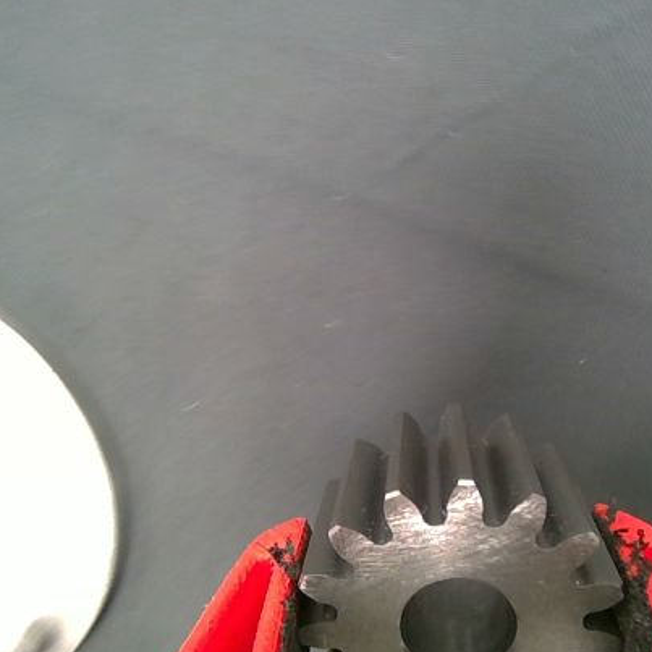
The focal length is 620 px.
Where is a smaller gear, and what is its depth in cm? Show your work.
Location: (453, 617)
Edges: (305, 571), (618, 580)
Size in pixels = √((618 − 305)² + (580 − 571)²) = 313 px
True size ≈ 3.9 cm
Distance from the camera = focal length × true size ÷ size in pixels = 620 × 3.9 ÷ 313 = 7.7 cm
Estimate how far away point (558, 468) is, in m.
0.088
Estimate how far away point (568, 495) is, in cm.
8.2
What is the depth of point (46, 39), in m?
0.139
